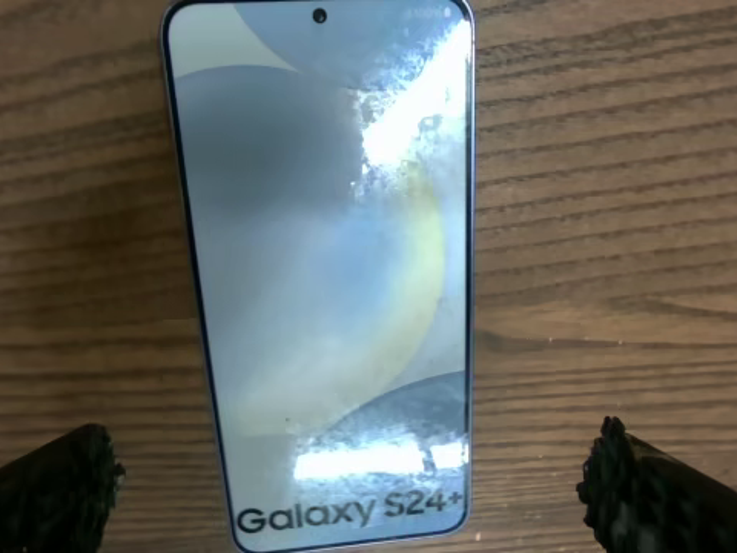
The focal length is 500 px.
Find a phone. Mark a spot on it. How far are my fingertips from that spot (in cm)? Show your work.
Where the fingertips would meet: pixel (355, 454), depth ~ 9.5 cm
Phone: pixel (323, 86), depth ~ 12.2 cm
Ahead = object depth - fingertip depth = 12.2 - 9.5 = 2.7 cm
Right of the fingertips ~ -0.8 cm
Down from the fingertips ~ -8.0 cm
Total distance = sqrt(ahead**2 + right**2 + down**2) = sqrt(2.7**2 + (-0.8)**2 + (-8.0)**2) = 8.5 cm
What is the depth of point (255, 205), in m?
0.127
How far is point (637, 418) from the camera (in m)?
0.167
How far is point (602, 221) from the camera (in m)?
0.148
